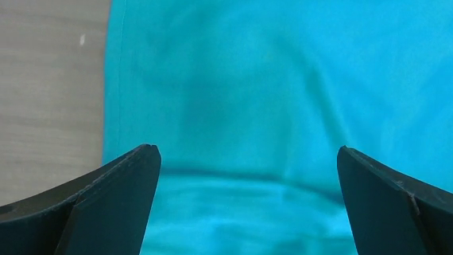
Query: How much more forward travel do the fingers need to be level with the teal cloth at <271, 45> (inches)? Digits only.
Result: 4
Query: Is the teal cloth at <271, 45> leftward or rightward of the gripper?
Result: right
